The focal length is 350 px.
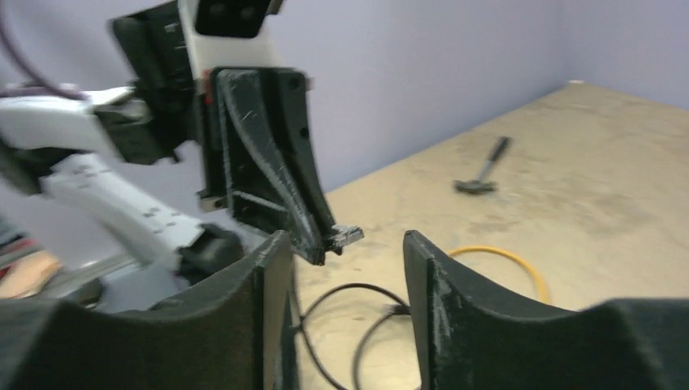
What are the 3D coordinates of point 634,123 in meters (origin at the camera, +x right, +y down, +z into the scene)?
(0.474, -0.129, 0.583)

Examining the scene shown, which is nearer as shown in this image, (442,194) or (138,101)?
(138,101)

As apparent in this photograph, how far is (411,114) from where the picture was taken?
0.759m

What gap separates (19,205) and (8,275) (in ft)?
1.820

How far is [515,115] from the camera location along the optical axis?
735 mm

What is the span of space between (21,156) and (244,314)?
0.492m

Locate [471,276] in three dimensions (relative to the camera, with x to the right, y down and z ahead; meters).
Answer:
(0.036, 0.023, 0.106)

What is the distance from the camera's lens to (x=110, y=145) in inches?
13.47

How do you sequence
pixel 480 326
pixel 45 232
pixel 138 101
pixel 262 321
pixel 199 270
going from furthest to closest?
pixel 45 232, pixel 199 270, pixel 138 101, pixel 262 321, pixel 480 326

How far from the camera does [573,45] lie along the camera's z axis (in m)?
0.747

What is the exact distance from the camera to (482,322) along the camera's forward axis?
0.259ft

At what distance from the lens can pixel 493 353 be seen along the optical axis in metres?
0.073

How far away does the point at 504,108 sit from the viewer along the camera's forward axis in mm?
797

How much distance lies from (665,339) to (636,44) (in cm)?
79.2

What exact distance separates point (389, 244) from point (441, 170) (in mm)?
204

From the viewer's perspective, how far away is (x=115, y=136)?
0.327m

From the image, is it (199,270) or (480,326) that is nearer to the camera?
(480,326)
